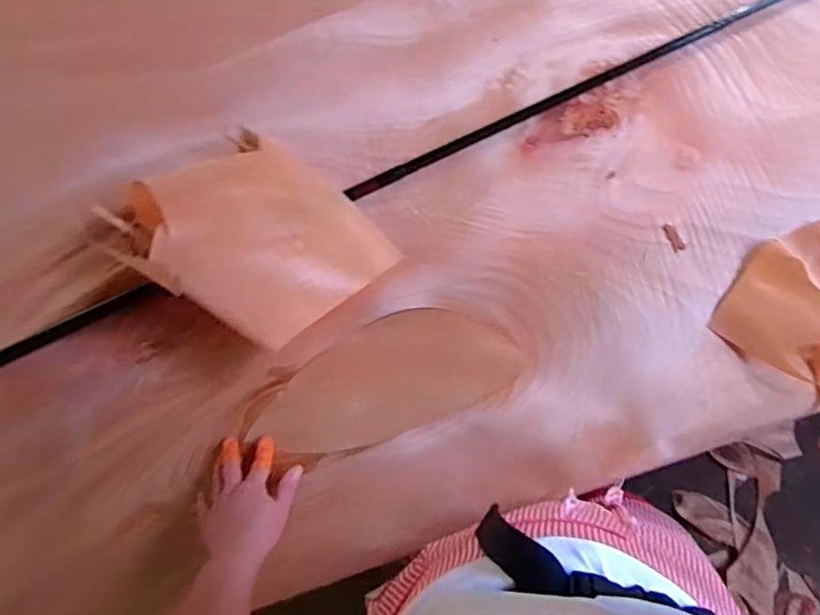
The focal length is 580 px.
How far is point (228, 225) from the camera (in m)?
0.668
